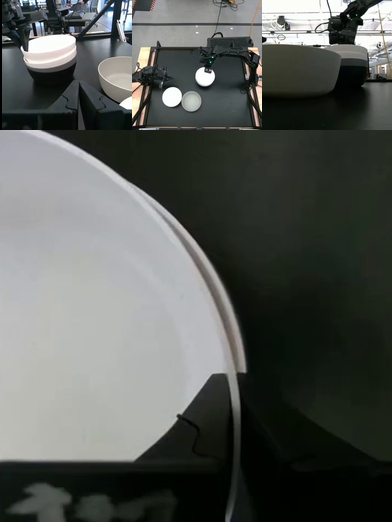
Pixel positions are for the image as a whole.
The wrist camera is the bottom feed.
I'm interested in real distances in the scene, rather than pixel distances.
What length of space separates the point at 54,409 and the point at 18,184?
9.1cm

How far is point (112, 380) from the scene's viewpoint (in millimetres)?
148

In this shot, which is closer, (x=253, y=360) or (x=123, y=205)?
(x=123, y=205)

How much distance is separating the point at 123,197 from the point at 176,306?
0.139ft

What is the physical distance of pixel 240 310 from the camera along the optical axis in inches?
7.57

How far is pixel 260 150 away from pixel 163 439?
16.8 cm

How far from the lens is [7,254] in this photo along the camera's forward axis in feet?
0.485

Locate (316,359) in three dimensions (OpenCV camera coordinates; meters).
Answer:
(0.063, 0.017, 0.186)

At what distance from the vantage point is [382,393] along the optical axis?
18.0 centimetres

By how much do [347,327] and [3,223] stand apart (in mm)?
165

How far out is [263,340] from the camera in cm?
19.1

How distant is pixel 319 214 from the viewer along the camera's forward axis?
0.179 meters

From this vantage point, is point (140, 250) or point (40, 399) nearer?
point (140, 250)

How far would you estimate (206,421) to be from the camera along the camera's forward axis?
2.86 inches

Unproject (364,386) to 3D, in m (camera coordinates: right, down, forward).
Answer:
(0.087, 0.031, 0.181)

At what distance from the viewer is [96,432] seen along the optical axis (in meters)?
0.151

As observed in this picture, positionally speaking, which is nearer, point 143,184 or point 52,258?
point 52,258
